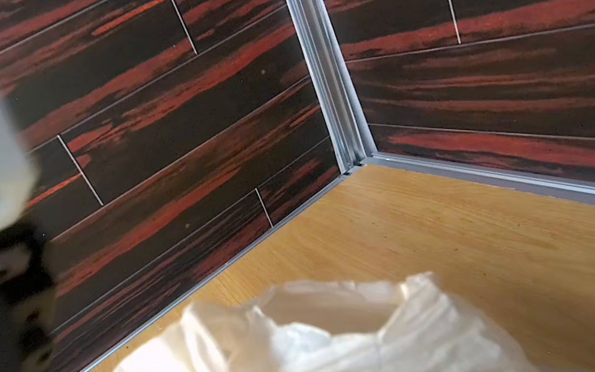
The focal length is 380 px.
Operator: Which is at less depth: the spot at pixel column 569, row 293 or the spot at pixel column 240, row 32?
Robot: Weighing the spot at pixel column 569, row 293 against the spot at pixel column 240, row 32 for camera distance, the nearer is the spot at pixel column 569, row 293.
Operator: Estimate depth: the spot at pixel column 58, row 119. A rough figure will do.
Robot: The z-distance from the camera to the spot at pixel column 58, row 119 is 48 centimeters.
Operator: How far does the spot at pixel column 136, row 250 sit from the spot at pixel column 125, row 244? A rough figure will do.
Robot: The distance separating the spot at pixel column 125, row 244 and the spot at pixel column 136, row 250 is roughly 2 centimeters.
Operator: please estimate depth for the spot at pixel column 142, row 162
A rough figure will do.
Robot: In camera coordinates, the spot at pixel column 142, row 162 has a depth of 55 centimeters.
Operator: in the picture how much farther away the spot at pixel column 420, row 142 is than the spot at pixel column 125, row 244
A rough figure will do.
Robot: Subtracting the depth of the spot at pixel column 125, row 244 from that of the spot at pixel column 420, row 142 gives 9 centimeters.
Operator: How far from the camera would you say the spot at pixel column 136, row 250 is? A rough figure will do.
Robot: Seen from the camera, the spot at pixel column 136, row 250 lies at a depth of 57 centimeters.
